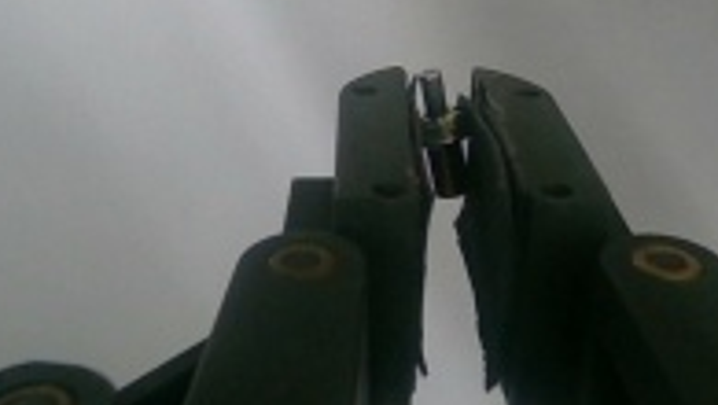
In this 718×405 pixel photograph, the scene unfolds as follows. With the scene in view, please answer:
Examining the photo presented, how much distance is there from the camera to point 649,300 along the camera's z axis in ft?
0.226

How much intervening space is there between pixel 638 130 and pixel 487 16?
0.145 ft

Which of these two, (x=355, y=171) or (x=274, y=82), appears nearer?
(x=355, y=171)

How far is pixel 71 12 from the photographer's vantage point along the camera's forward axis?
0.572 ft

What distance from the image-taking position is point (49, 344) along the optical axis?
0.195 meters

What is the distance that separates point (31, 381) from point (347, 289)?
0.026 m

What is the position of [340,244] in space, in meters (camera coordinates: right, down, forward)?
(-0.002, 0.004, 0.077)

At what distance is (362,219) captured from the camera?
8.0 centimetres

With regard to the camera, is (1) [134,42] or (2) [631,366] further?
(1) [134,42]

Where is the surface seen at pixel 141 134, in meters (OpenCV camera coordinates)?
(-0.049, -0.016, 0.182)

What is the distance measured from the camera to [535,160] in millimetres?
88

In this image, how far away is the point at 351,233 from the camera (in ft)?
0.263

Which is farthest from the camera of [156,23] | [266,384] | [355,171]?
[156,23]

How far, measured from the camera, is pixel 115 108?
0.591 ft

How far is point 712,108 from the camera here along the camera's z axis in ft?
0.596

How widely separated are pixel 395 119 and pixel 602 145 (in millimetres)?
102

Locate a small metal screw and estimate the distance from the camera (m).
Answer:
(436, 127), 0.106 m

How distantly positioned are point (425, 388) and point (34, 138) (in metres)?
0.109
